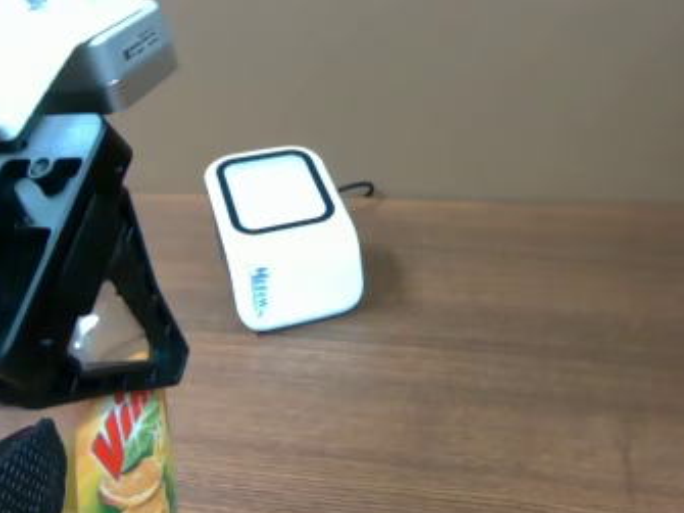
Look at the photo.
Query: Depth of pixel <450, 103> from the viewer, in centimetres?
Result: 58.0cm, roughly.
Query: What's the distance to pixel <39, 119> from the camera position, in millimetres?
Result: Somewhere near 167mm.
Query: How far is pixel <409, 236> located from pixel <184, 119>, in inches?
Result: It comes to 9.9in.
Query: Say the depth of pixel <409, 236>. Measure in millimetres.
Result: Somewhere near 571mm.
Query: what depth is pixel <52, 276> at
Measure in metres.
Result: 0.145m from the camera.
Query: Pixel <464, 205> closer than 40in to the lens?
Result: Yes.
